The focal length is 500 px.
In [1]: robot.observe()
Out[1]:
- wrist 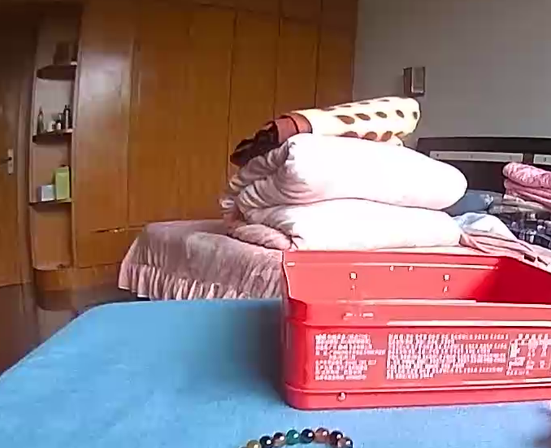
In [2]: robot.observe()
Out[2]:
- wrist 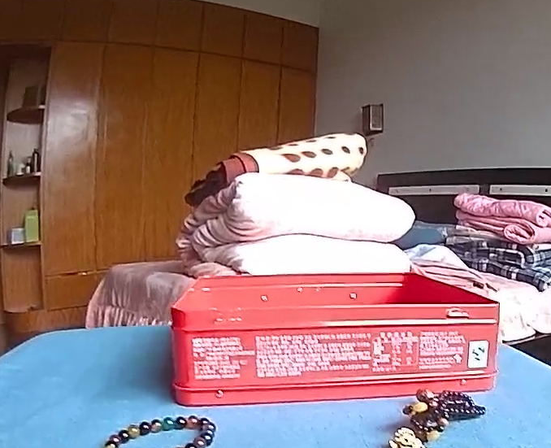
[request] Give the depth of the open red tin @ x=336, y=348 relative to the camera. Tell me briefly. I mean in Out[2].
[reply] Looks like 0.34 metres.
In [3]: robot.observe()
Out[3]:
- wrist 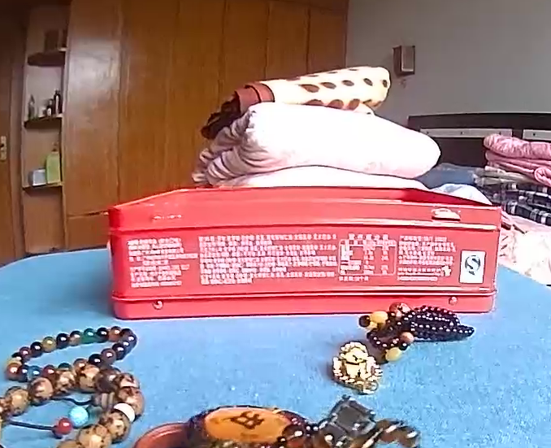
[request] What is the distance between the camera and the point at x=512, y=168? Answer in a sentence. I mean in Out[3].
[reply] It's 1.83 metres away.
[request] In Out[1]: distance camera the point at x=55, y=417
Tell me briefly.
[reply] Close to 0.28 metres.
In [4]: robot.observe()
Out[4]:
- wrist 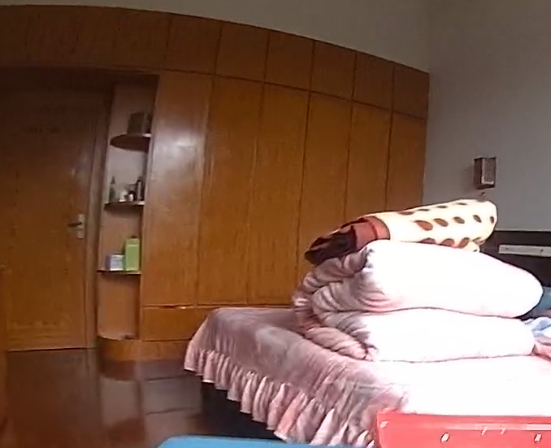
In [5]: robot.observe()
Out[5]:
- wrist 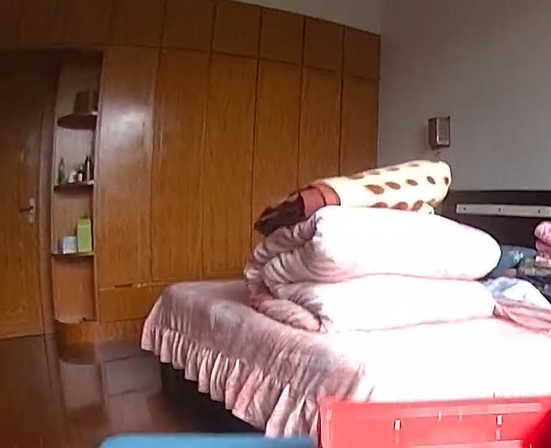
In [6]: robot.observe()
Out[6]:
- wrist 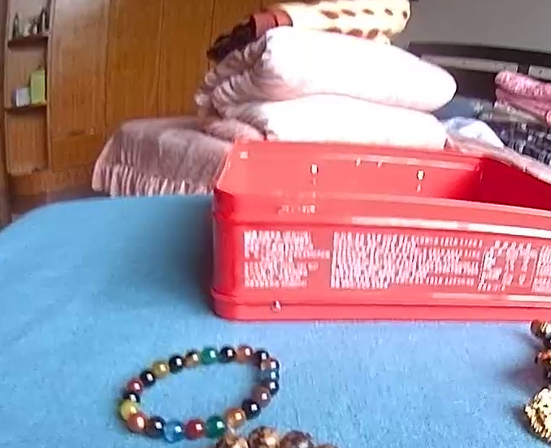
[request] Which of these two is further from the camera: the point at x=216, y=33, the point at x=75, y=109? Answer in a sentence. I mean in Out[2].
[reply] The point at x=216, y=33 sits farther back.
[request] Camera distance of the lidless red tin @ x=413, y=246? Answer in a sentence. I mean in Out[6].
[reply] It's about 0.25 metres away.
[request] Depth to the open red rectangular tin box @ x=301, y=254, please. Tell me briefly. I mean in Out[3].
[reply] 0.29 metres from the camera.
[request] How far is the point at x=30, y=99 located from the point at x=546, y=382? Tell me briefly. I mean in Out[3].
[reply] Best guess: 3.89 metres.
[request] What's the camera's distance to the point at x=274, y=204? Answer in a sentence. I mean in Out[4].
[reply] I'd estimate 3.78 metres.
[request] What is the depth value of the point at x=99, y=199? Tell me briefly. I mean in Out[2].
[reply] Roughly 3.50 metres.
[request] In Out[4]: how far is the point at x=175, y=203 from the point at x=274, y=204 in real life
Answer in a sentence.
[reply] It comes to 0.75 metres.
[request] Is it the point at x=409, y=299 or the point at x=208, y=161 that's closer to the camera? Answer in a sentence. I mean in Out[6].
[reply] The point at x=409, y=299 sits closer.
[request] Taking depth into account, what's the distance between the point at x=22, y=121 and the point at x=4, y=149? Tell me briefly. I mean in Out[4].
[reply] Somewhere around 0.26 metres.
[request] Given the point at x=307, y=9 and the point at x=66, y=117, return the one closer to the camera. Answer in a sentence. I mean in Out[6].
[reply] It looks like the point at x=307, y=9 is nearer.
